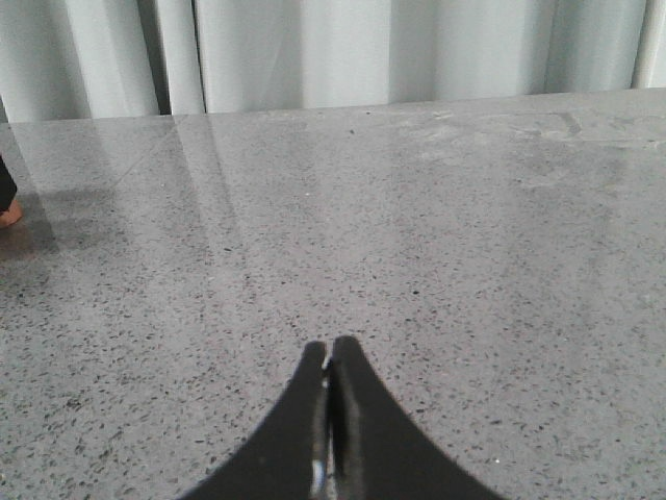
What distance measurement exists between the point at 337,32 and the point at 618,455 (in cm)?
55.7

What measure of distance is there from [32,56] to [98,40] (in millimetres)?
98

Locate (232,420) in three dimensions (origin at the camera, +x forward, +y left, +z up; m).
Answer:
(0.211, 0.043, -0.075)

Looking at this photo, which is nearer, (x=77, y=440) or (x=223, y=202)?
(x=77, y=440)

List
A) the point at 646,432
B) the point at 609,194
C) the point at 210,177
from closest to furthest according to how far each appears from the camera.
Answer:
the point at 646,432 < the point at 609,194 < the point at 210,177

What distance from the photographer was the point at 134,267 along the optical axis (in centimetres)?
33.2

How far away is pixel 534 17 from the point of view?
605 mm

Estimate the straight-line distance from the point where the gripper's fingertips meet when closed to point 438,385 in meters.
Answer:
0.116

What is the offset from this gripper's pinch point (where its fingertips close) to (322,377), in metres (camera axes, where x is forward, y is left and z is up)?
(-0.023, 0.003, 0.006)

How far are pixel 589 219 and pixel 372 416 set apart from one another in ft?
1.039

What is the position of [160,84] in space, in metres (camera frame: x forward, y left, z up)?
(0.673, 0.231, 0.202)

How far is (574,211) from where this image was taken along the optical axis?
0.359 metres

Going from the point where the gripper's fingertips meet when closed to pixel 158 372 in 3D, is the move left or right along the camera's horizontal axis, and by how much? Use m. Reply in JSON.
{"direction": "left", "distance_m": 0.084}

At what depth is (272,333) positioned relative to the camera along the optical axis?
260 millimetres

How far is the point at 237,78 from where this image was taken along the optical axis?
2.139 ft

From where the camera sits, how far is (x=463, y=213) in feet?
1.209

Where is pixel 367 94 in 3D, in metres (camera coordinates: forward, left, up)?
(0.661, -0.040, 0.188)

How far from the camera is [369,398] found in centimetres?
8.6

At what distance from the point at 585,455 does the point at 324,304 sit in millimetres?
141

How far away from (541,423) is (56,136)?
652 mm

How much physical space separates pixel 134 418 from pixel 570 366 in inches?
7.45

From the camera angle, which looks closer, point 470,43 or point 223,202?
point 223,202

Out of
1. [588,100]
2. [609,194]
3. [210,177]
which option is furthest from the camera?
[588,100]

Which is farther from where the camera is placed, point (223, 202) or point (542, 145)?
point (542, 145)

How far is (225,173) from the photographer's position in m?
0.483

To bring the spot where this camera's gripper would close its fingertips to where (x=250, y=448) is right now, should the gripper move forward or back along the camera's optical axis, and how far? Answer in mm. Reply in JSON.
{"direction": "back", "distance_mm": 44}

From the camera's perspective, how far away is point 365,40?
2.053 feet
